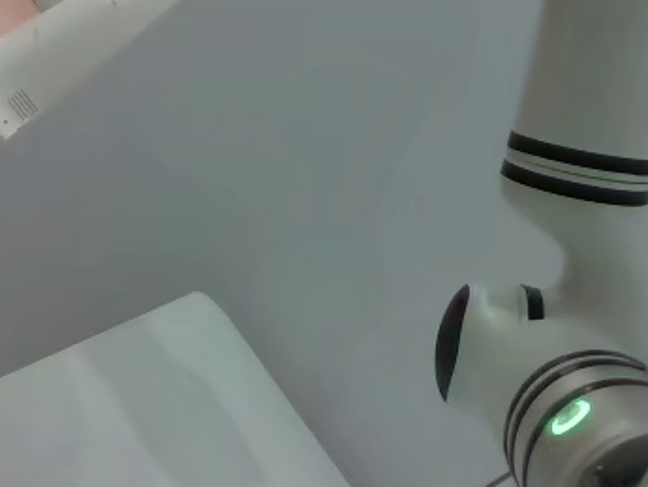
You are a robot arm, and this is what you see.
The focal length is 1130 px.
<question>Looking at this photo, what's the depth of the surface at [479, 279] (centimeters)? Return JSON.</question>
<answer>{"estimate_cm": 75.0}</answer>
<question>Would you say the surface at [205, 175] sits under 180 cm away from the camera? Return JSON.</question>
<answer>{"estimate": true}</answer>
<question>130 cm — is the surface at [196, 130] closer than that to the camera? Return JSON.</question>
<answer>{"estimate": true}</answer>
